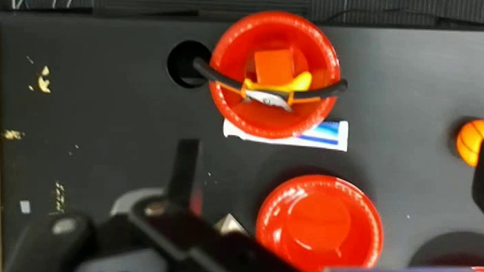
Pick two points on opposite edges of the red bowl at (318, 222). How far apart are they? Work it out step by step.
Real span: about 17.4 cm
Edge pixels: (272, 191), (377, 261)
Apparent span = sqrt((377 - 272)^2 + (261 - 191)^2) = 126 px
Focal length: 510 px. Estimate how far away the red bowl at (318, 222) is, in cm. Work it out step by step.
Distance from the camera = focal length * real span / apparent span = 510 * 17.4 / 126 = 70.4 cm
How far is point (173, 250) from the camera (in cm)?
9.9
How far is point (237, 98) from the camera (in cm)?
71.3
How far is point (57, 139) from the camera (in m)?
0.811
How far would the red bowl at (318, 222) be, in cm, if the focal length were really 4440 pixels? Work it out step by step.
Distance from the camera = focal length * real span / apparent span = 4440 * 17.4 / 126 = 613.1 cm
